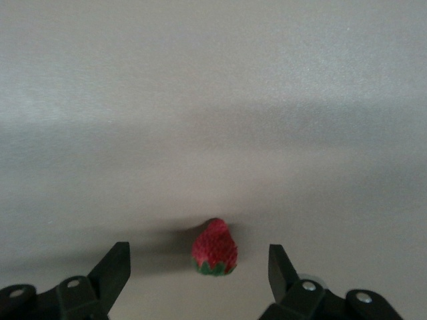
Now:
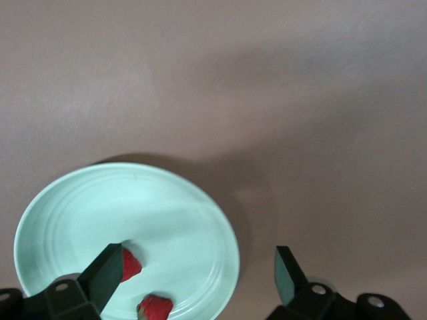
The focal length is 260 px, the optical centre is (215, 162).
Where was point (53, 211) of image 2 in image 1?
out of view
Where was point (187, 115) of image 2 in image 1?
out of view
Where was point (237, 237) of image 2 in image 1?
out of view
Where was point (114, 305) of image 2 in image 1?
out of view
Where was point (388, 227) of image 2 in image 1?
[16, 277]
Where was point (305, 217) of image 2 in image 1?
out of view
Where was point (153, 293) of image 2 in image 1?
out of view
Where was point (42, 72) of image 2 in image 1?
out of view
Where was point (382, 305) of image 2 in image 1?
on the gripper
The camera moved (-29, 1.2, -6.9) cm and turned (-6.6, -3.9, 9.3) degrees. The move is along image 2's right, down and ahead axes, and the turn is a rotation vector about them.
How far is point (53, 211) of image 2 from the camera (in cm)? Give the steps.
Same point in image 1: out of view, so can't triangulate
Depth ≈ 22.8 cm
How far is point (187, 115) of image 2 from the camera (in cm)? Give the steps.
Same point in image 1: out of view, so can't triangulate
Depth ≈ 22.2 cm
